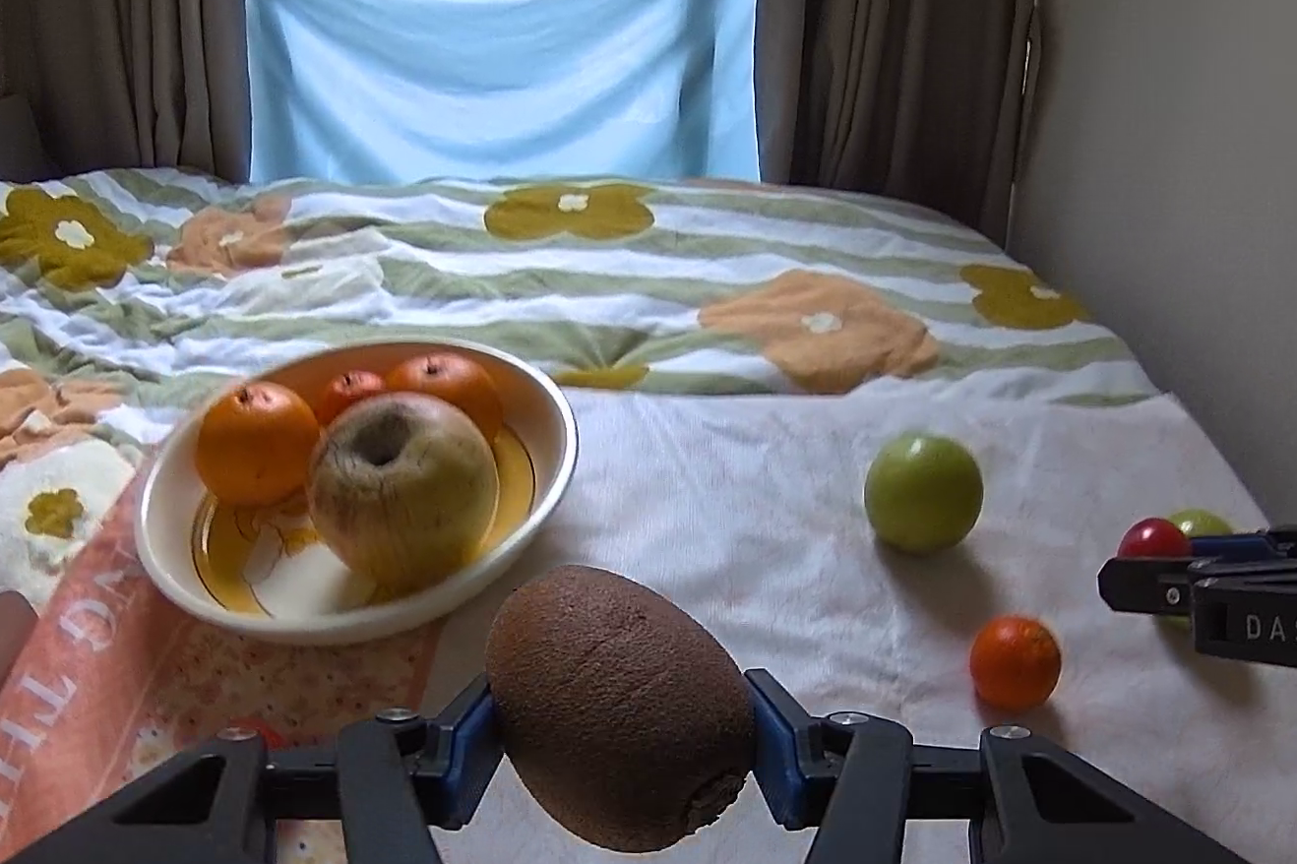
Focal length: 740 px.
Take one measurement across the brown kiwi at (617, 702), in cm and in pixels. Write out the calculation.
Physical size ≈ 4.2 cm
Edges: (529, 790), (696, 624)
Size in pixels = √((696 − 529)² + (790 − 624)²) = 235 px
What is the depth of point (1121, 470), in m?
0.356
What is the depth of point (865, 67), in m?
1.183
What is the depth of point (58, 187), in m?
0.932
